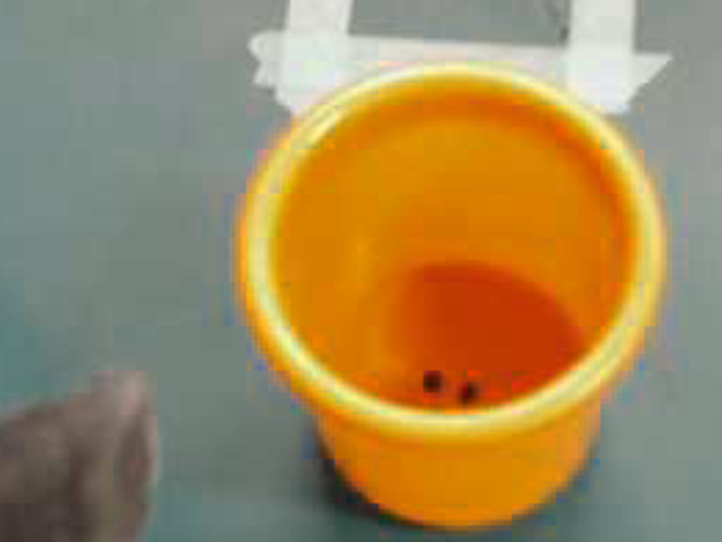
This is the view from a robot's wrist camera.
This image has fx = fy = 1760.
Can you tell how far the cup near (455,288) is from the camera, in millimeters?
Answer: approx. 295 millimeters
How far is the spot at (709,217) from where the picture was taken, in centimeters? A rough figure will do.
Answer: approx. 30 centimeters
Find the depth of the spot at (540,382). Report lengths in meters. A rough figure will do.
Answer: approx. 0.29 meters
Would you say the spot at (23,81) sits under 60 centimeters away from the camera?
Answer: yes
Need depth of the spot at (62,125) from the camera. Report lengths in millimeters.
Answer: approx. 319 millimeters
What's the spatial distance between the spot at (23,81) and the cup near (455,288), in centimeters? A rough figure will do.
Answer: approx. 9 centimeters
